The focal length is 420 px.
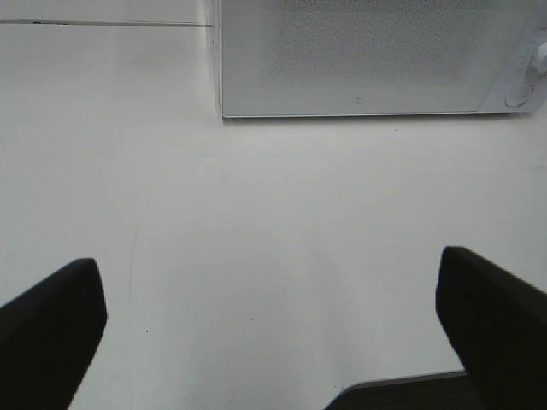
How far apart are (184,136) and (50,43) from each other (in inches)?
11.11

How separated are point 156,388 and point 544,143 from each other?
1.826ft

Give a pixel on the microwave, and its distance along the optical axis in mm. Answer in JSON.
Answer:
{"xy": [367, 55], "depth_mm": 487}

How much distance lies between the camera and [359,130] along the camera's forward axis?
1.825ft

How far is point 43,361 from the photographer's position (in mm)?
92

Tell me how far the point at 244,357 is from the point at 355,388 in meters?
0.093

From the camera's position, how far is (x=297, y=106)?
52.9cm

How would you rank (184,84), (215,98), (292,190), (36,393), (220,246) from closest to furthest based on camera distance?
(36,393) → (220,246) → (292,190) → (215,98) → (184,84)

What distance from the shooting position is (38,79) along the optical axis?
0.569m

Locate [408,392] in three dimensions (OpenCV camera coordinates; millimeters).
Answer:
(113, 171, 352)

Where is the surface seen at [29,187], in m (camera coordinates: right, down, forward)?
(-0.257, 0.001, 0.451)

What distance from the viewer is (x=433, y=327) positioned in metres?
0.387

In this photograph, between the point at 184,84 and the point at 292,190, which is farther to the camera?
the point at 184,84

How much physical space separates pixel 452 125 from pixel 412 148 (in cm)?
8.3

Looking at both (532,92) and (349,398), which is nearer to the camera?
(349,398)

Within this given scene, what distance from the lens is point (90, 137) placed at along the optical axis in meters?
0.507

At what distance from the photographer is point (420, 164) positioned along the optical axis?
0.524 meters

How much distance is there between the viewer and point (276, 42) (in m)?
0.453
